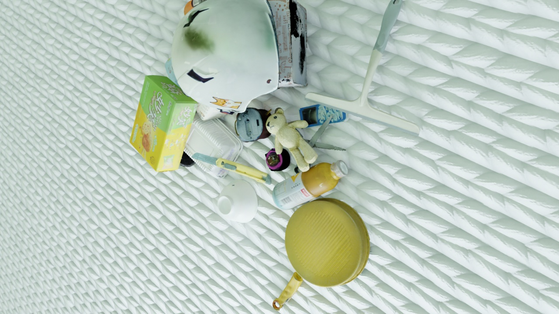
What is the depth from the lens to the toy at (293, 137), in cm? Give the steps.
Edges: (266, 120), (317, 156)
True size parallel to the image plane ≈ 13.8 cm
Apparent size = √((317 - 266)² + (156 - 120)²) = 62 px
Focal length ≈ 400 px
Distance = focal length · true size / apparent size = 400 · 13.8 / 62 = 89.0 cm
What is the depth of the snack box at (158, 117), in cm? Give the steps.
Edges: (173, 82), (152, 167)
True size parallel to the image plane ≈ 23.0 cm
Apparent size = √((173 - 152)² + (167 - 82)²) = 88 px
Distance = focal length · true size / apparent size = 400 · 23.0 / 88 = 104.5 cm
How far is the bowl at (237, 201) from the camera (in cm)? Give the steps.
Edges: (238, 179), (238, 222)
True size parallel to the image plane ≈ 11.3 cm
Apparent size = 222 - 179 = 43 px
Distance = focal length · true size / apparent size = 400 · 11.3 / 43 = 105.1 cm
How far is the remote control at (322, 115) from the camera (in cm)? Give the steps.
Edges: (300, 119), (344, 112)
True size parallel to the image plane ≈ 9.9 cm
Apparent size = √((344 - 300)² + (119 - 112)²) = 45 px
Distance = focal length · true size / apparent size = 400 · 9.9 / 45 = 88.0 cm
